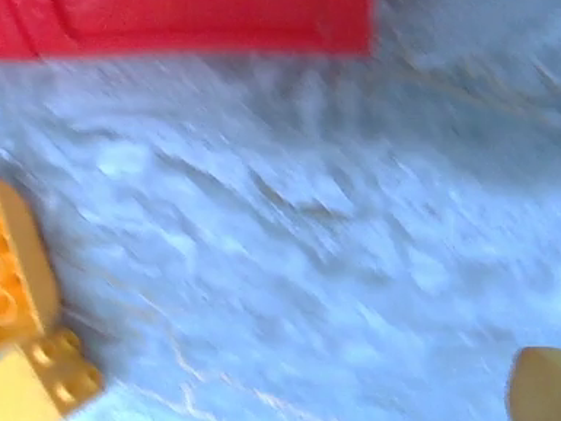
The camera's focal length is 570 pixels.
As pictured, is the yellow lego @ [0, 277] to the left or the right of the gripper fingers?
left
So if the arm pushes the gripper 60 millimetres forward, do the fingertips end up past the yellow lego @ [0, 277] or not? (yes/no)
no
